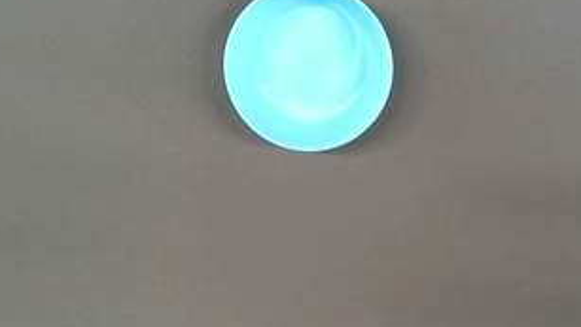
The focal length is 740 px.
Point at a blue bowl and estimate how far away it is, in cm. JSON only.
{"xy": [309, 67], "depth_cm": 56.2}
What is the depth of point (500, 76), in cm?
56.8
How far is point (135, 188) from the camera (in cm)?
59.0
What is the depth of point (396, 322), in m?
0.634
